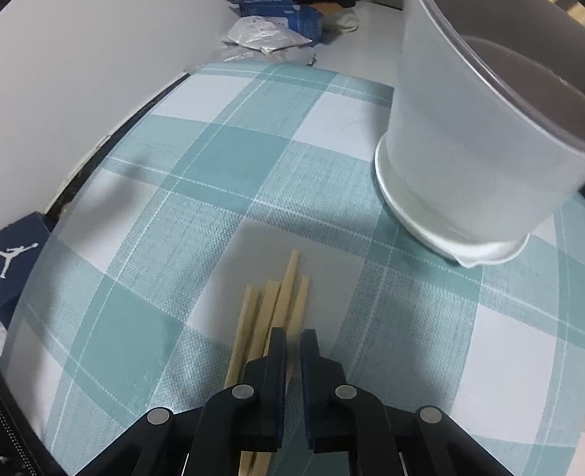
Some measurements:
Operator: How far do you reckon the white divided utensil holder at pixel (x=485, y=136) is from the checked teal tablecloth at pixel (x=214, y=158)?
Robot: 6.5 in
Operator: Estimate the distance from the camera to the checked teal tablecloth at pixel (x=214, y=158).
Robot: 7.2 in
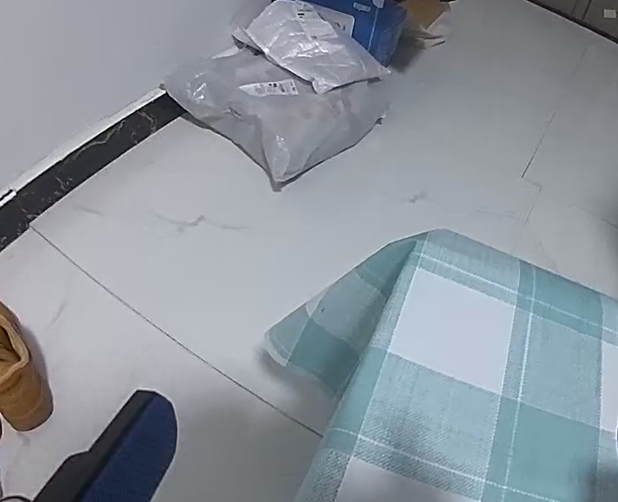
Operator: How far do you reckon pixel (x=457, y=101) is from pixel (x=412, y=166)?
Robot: 13.9 in
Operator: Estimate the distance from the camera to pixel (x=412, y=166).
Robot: 43.8 in
